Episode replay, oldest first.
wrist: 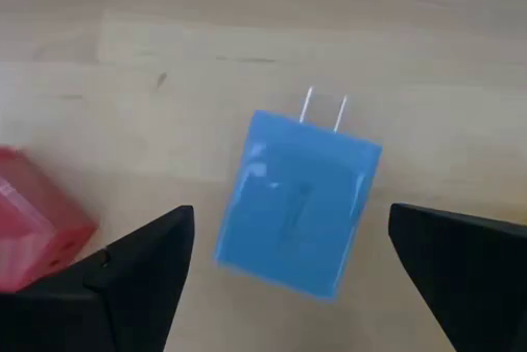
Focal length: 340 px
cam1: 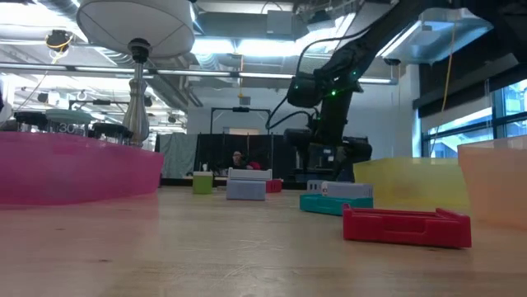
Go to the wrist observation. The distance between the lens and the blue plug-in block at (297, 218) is 4.3 inches.
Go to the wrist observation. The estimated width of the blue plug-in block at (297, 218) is 1.6 inches.
